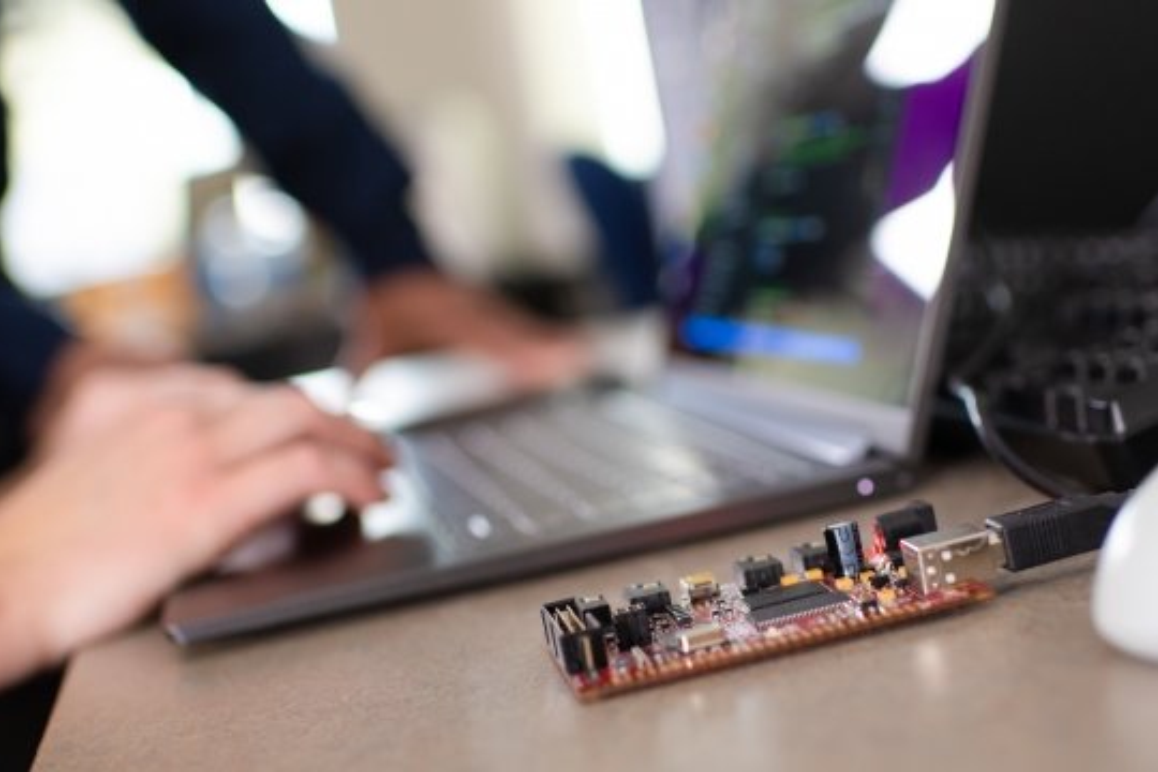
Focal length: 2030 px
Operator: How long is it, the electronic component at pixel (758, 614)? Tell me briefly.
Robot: 6.8 centimeters end to end.
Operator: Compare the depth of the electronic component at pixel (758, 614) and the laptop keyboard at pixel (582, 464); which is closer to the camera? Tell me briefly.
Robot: the electronic component
